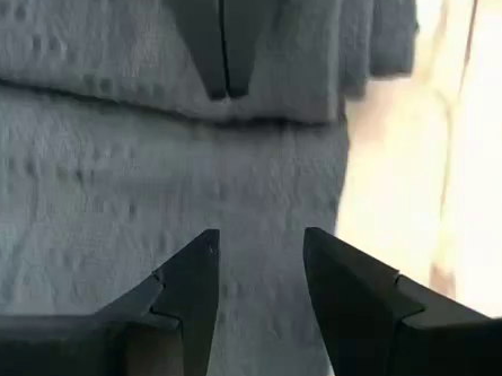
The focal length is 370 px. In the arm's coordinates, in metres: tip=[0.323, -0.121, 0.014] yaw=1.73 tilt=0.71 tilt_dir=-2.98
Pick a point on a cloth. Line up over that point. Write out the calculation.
Cloth: at (70, 34)
Where the gripper would land: (263, 256)
Gap right in the picture ≈ -0.067 m
Gap up in the picture ≈ 0.073 m
Picture right, in the arm's axes = (cos(yaw), sin(yaw)) = (cos(1.73), sin(1.73)) = (-0.159, 0.987)
Picture up, in the arm's axes = (-sin(yaw), cos(yaw)) = (-0.987, -0.159)
Move = gap right × picture right + gap up × picture up = -0.067 × (-0.159, 0.987) + 0.073 × (-0.987, -0.159) = (-0.061, -0.078) m
New position = tip + move = (0.323, -0.121) + (-0.061, -0.078) = (0.262, -0.199) m
Length of the move = √((-0.061)² + (-0.078)²) = 0.099 m
Lined up before the move (within 0.02 m)? 0.099 ≥ 0.02, so no
